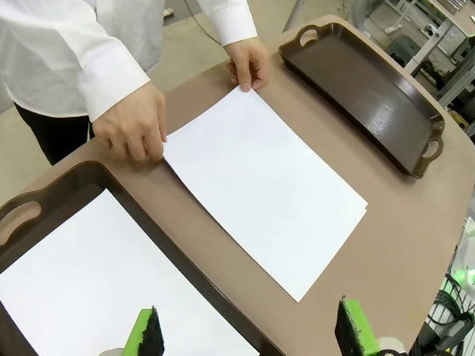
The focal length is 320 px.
<question>How far does the paper at (287, 207) lie from the point of view of this shot? I need it in cm. Tell me briefly.</question>
<answer>The camera is 48.7cm from the paper at (287, 207).</answer>
